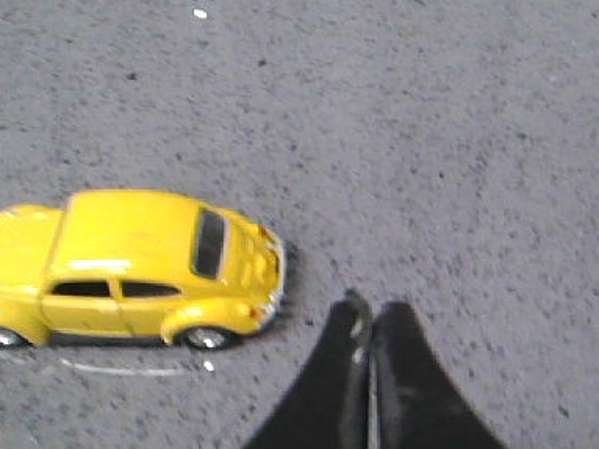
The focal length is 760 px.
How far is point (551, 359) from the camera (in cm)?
26.1
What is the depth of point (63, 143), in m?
0.32
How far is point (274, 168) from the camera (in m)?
0.32
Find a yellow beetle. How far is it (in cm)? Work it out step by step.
Location: (130, 263)
Edge pixels: (118, 337), (121, 190)
Size in pixels = √((121 - 118)² + (337 - 190)²) = 147 px
Physical size ≈ 4.9 cm
Depth = focal length · physical size / size in pixels = 760 · 4.9 / 147 = 25.3 cm
